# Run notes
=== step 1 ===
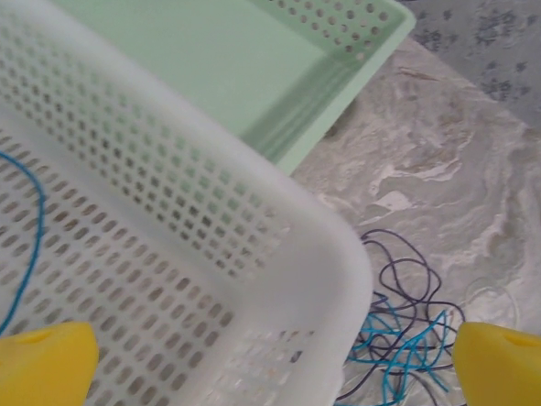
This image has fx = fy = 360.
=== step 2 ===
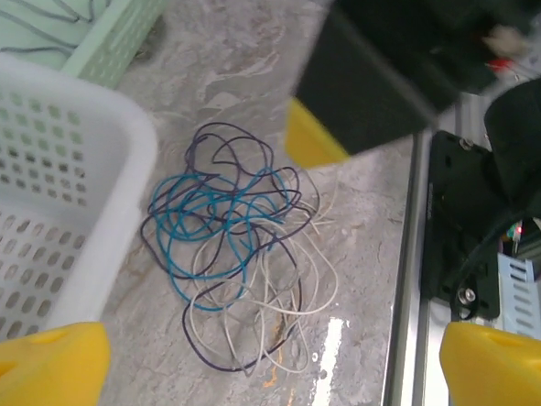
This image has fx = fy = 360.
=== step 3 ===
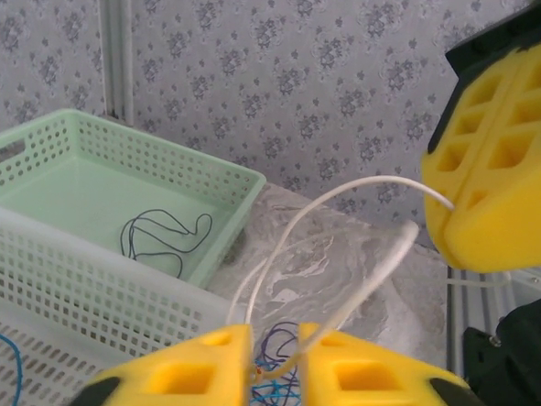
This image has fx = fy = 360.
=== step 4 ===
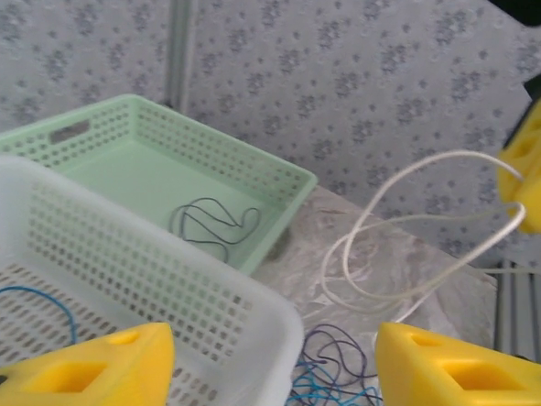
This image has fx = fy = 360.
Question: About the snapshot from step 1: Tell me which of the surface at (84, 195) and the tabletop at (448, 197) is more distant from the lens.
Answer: The tabletop at (448, 197), it's more distant.

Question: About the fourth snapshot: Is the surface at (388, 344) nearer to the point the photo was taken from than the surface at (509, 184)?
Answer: Yes

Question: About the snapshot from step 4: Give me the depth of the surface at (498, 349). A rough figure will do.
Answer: Close to 44 cm.

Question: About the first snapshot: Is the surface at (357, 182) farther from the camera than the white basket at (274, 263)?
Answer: Yes

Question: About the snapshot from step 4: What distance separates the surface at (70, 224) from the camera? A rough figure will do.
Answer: 34 cm or so.

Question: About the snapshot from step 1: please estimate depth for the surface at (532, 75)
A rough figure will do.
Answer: Close to 45 cm.

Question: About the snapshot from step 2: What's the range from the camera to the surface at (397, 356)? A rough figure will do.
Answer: 27 cm from the camera.

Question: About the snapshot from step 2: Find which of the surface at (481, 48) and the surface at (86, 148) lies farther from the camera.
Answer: The surface at (86, 148) is the more distant one.

